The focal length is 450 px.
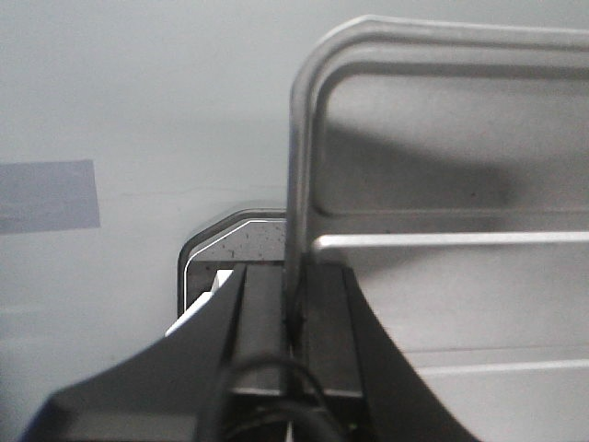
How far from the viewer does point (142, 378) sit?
69mm

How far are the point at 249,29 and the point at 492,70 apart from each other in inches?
37.11

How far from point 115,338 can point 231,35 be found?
2.153ft

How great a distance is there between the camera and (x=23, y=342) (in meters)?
0.956

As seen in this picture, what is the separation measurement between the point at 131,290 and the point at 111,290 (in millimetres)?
38

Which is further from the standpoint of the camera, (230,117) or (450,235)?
(230,117)

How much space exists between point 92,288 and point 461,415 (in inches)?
33.92

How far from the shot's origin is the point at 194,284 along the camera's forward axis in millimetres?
909

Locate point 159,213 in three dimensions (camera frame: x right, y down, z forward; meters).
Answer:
(-0.256, 0.023, 0.921)

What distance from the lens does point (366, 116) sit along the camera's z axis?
0.428ft

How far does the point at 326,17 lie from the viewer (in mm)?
1051

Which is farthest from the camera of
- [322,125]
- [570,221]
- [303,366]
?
[570,221]

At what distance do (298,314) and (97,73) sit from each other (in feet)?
3.106

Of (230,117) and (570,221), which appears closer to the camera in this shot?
(570,221)

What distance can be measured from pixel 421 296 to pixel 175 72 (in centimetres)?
79.3

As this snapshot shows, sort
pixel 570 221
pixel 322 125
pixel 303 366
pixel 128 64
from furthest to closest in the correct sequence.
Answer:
pixel 128 64, pixel 570 221, pixel 322 125, pixel 303 366

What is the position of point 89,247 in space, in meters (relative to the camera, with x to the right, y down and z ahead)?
(-0.384, 0.089, 0.893)

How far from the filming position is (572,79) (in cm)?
14.0

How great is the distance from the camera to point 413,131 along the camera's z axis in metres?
0.136

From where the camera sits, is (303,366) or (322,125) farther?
(322,125)

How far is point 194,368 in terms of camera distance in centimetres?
7.3

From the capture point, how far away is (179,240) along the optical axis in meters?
0.980

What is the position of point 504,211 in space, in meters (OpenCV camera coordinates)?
(0.073, 0.003, 0.151)
